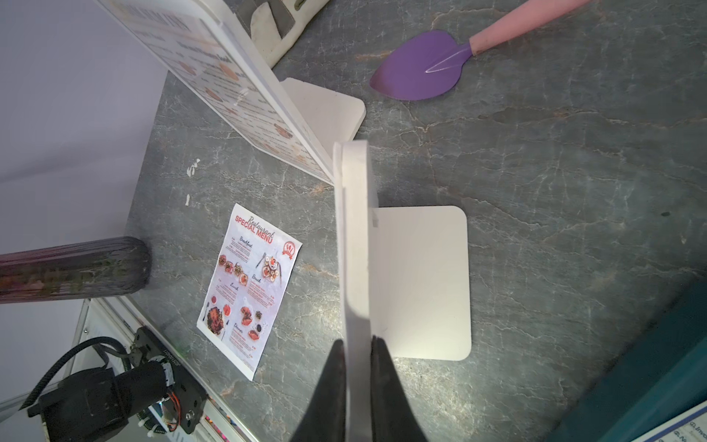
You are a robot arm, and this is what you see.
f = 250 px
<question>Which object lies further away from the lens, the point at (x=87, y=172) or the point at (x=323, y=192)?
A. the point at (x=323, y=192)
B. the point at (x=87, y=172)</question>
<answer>B</answer>
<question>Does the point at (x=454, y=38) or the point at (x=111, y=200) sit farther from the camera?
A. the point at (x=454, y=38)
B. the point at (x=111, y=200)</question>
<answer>B</answer>
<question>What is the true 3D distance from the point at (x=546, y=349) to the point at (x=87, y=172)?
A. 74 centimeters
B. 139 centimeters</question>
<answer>A</answer>
